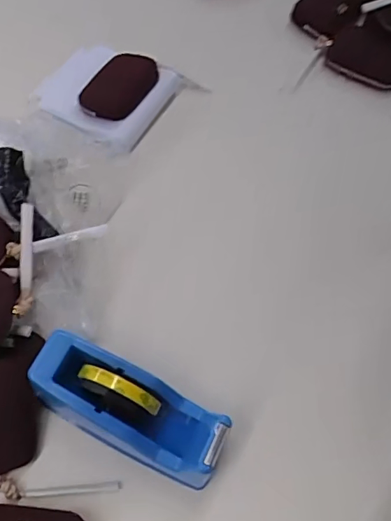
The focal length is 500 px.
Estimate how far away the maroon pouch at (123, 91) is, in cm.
70.4
